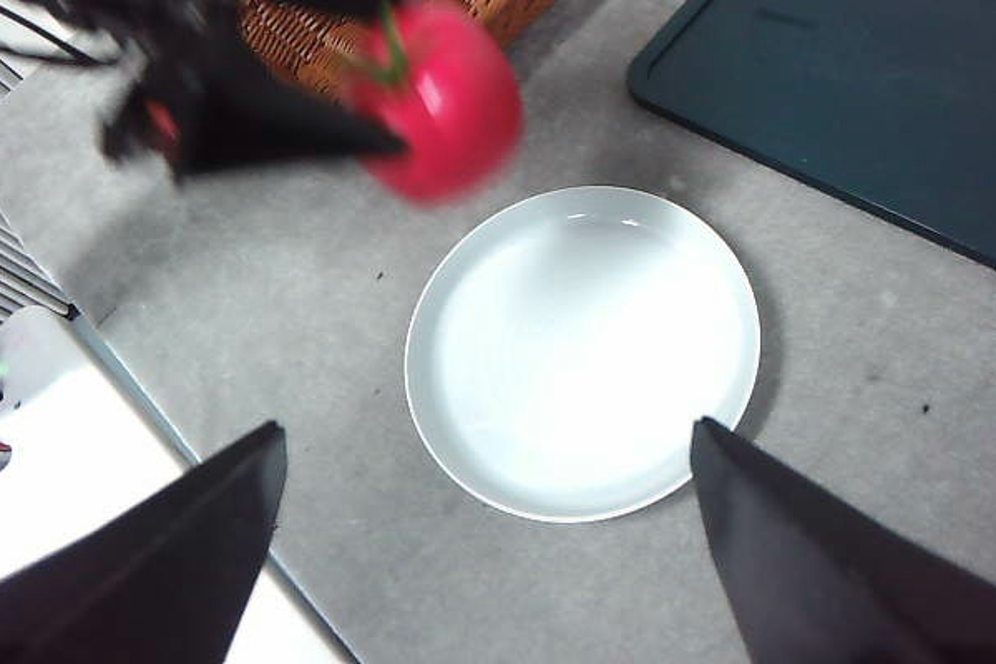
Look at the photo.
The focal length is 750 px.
Relative to the jaws, the side-to-side position of the plate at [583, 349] is 2 inches to the right.
The tomato lies roughly 7 inches from the fingertips.
